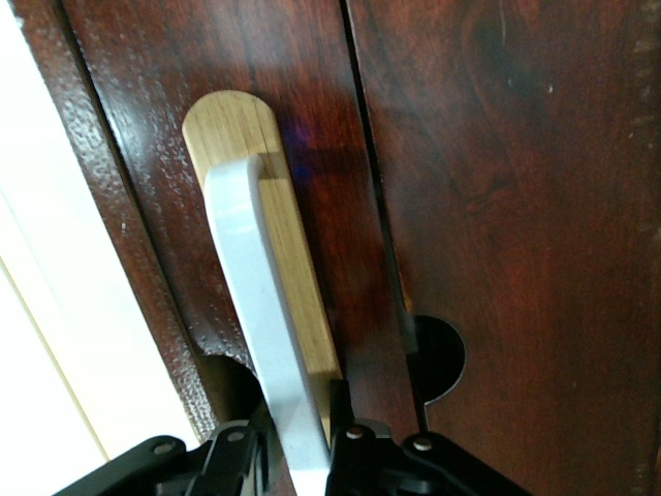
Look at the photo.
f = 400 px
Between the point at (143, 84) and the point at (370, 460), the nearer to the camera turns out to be the point at (370, 460).
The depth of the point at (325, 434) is 140 mm.
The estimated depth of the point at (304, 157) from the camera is 131 mm.
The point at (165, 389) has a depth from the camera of 159 mm.
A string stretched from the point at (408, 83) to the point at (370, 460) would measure 108 mm.
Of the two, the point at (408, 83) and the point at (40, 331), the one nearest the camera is the point at (408, 83).
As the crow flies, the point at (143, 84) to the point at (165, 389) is 113 mm.
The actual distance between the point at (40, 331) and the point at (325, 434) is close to 113 mm.
